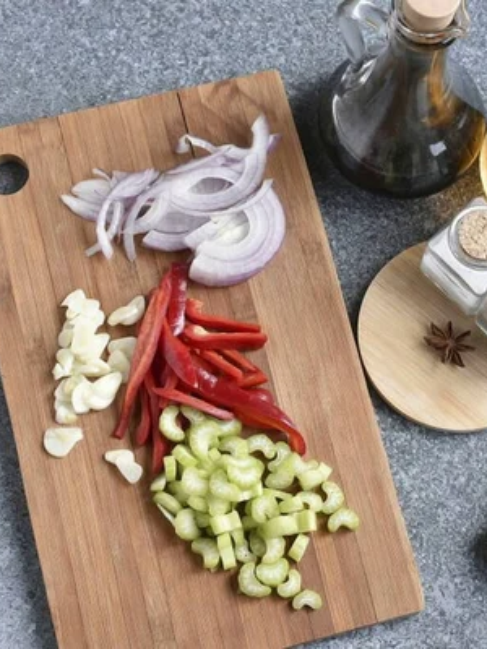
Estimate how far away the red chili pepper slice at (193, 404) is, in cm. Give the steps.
Endpoints: (154, 388), (234, 418)
Actual span ≈ 4.9 cm
Span in pixels = √((234 - 154)² + (418 - 388)²) = 85 px
Focal length ≈ 1700 px
Distance from the camera = focal length · actual span / span in pixels = 1700 · 4.9 / 85 = 98.0 cm
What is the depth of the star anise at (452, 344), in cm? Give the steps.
Endpoints: (428, 328), (473, 350)
Actual span ≈ 3.0 cm
Span in pixels = √((473 - 428)² + (350 - 328)²) = 50 px
Distance from the camera = focal length · actual span / span in pixels = 1700 · 3.0 / 50 = 102.0 cm
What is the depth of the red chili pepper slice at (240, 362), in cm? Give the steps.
Endpoints: (222, 348), (258, 374)
Actual span ≈ 2.5 cm
Span in pixels = √((258 - 222)² + (374 - 348)²) = 44 px
Distance from the camera = focal length · actual span / span in pixels = 1700 · 2.5 / 44 = 96.6 cm
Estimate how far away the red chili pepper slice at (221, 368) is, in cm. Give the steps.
Endpoints: (195, 349), (240, 383)
Actual span ≈ 3.2 cm
Span in pixels = √((240 - 195)² + (383 - 349)²) = 56 px
Distance from the camera = focal length · actual span / span in pixels = 1700 · 3.2 / 56 = 97.1 cm
